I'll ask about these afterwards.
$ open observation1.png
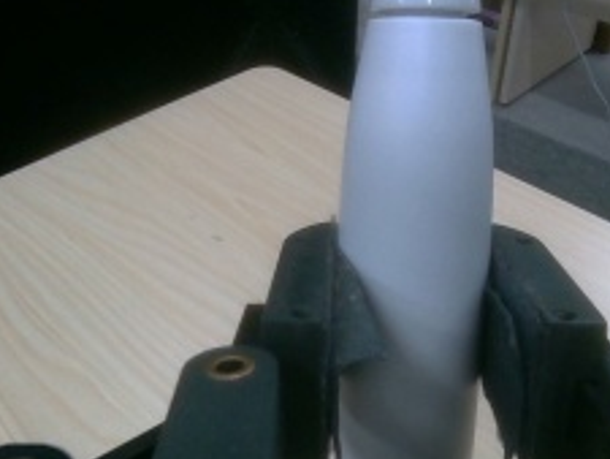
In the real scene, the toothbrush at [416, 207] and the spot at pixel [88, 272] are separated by 36.2 cm, point to point.
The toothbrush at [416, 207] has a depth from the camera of 8.3 cm.
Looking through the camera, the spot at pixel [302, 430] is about 7.3 cm away.
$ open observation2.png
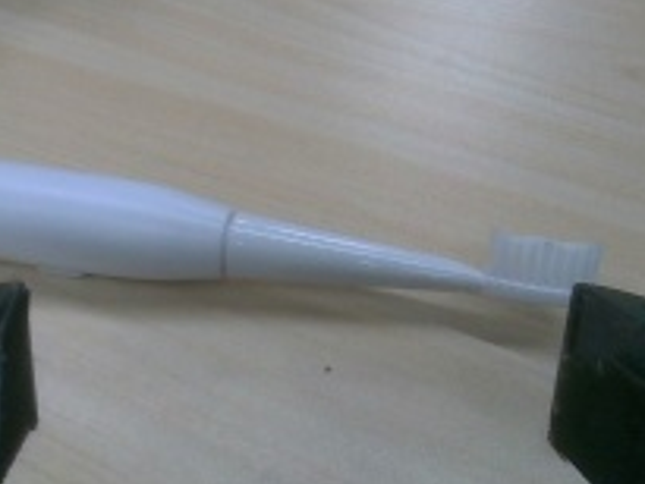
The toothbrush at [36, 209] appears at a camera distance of 15.8 cm.
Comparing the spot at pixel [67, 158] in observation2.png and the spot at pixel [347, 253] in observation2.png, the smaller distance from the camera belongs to the spot at pixel [347, 253] in observation2.png.
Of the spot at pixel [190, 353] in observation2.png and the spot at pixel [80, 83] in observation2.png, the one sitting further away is the spot at pixel [80, 83] in observation2.png.
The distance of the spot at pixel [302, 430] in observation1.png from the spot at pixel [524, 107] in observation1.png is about 191.8 cm.
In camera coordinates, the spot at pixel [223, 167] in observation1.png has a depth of 48.9 cm.
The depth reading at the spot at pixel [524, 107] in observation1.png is 181.2 cm.
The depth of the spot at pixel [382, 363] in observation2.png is 16.0 cm.
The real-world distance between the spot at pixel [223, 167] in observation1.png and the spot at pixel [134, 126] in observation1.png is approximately 11.0 cm.
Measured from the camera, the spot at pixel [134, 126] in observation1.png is 54.3 cm away.
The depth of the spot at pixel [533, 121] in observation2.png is 21.2 cm.
